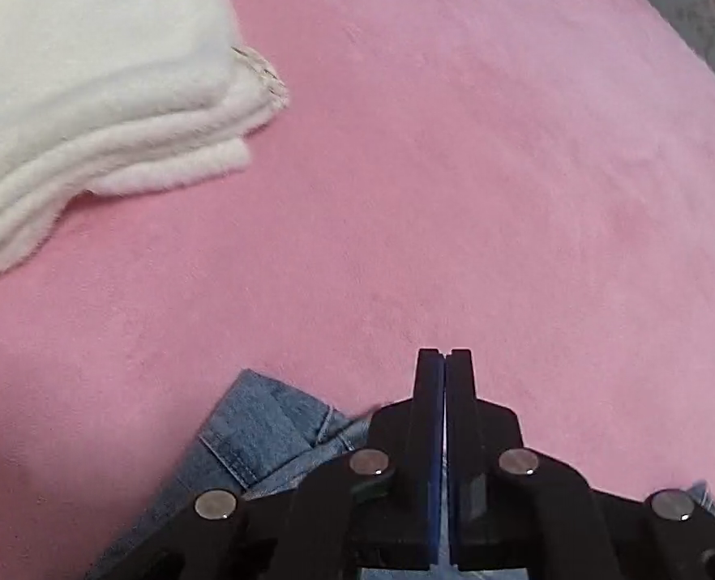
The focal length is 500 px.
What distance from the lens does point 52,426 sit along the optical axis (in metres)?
0.206

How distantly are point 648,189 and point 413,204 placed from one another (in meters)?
0.322

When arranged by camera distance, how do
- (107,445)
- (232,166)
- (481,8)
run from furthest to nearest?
(481,8), (232,166), (107,445)

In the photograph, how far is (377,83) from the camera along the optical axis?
0.390m

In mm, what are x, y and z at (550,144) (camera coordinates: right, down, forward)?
(186, -143, 445)

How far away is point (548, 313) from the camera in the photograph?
34.8 centimetres

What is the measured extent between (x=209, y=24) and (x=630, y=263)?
40.6cm

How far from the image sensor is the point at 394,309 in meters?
0.303

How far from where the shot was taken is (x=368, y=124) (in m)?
0.364

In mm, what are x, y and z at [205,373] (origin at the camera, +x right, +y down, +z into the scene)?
(-79, 43, 246)

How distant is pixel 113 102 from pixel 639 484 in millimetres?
425

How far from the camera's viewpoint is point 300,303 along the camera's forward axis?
0.282 m

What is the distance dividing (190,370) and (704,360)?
17.61 inches

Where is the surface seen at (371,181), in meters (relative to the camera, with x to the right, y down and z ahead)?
(0.009, -0.075, 0.340)

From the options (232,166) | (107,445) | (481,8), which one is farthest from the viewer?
(481,8)

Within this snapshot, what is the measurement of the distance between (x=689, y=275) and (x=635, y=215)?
3.67 inches

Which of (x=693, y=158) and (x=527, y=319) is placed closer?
(x=527, y=319)

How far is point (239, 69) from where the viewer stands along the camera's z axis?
290 millimetres

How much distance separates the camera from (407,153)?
36.5 cm

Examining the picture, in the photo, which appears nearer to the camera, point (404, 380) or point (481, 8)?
point (404, 380)

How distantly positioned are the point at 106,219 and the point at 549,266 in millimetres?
316

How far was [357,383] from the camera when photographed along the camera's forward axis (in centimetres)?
27.4

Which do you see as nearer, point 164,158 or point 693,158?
point 164,158
